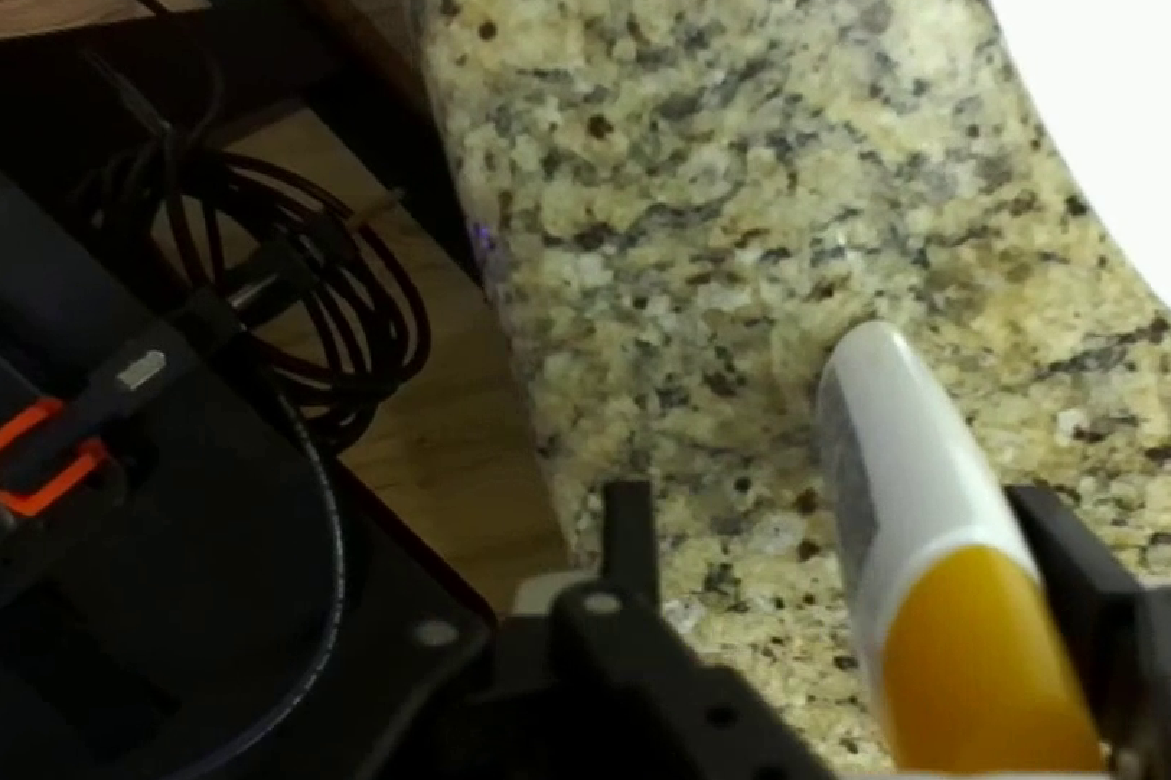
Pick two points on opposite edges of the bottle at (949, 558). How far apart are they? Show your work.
Physical size ≈ 2.7 cm
Opposite edges: (847, 596), (1020, 533)
Apparent size = √((1020 - 847)² + (596 - 533)²) = 184 px
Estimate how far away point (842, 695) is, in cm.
25.9
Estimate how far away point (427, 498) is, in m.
1.276
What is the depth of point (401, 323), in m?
0.514
